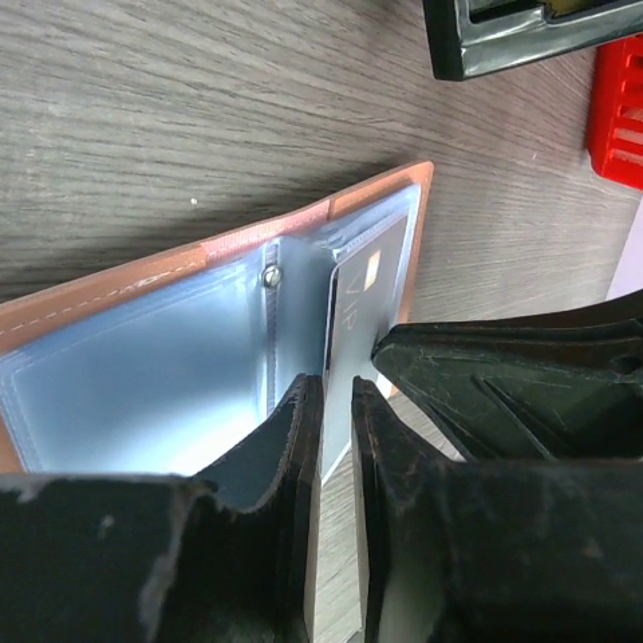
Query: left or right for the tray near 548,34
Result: Right.
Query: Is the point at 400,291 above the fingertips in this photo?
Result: Yes.
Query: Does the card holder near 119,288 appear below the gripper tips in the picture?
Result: No.
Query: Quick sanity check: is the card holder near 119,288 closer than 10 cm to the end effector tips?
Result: Yes.
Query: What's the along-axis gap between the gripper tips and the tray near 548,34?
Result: Around 5.6 cm.
